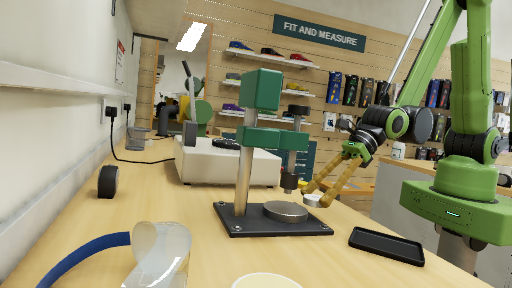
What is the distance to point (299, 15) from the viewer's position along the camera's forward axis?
3.300 m

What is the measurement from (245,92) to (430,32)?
61.2 centimetres

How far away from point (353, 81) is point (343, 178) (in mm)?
3045

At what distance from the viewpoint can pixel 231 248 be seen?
1.639 feet

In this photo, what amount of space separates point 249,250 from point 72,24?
549 mm

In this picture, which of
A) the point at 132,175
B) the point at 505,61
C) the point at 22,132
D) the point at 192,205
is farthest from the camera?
the point at 505,61

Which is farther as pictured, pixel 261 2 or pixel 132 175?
pixel 261 2

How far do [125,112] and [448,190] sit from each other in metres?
1.746

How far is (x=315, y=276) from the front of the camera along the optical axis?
1.456 ft

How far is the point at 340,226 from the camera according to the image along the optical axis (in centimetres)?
67.0

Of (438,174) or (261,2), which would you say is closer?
(438,174)

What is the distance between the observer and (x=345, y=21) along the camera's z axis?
137.41 inches

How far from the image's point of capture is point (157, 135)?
190.7 cm

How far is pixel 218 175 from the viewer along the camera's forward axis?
861mm

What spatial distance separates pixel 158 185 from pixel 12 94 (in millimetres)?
482

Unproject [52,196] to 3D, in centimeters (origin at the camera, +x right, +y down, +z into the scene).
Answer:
(-34.5, 8.9, 50.7)

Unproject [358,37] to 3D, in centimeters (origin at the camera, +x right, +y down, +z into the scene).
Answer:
(121.9, -126.7, 355.8)

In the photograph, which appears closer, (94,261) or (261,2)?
(94,261)

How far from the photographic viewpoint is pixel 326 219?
70.5cm

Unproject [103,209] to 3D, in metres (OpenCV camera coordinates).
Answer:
(-0.305, 0.131, 0.599)

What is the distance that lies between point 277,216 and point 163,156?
0.765m

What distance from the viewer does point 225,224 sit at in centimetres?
57.3

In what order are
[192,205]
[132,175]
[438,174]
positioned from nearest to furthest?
[192,205] → [132,175] → [438,174]
